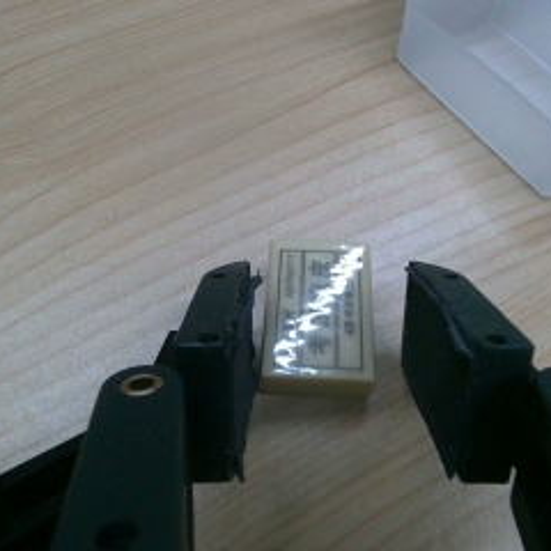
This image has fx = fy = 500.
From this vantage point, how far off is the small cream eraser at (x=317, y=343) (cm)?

9.5 centimetres

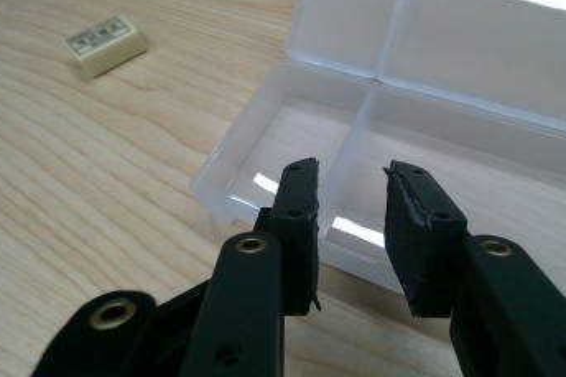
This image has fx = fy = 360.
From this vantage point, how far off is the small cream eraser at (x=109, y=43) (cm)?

17.7 centimetres

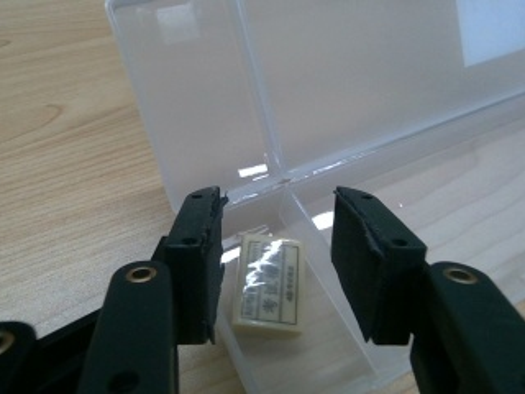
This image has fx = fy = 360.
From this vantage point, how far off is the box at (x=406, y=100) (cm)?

15.3 centimetres

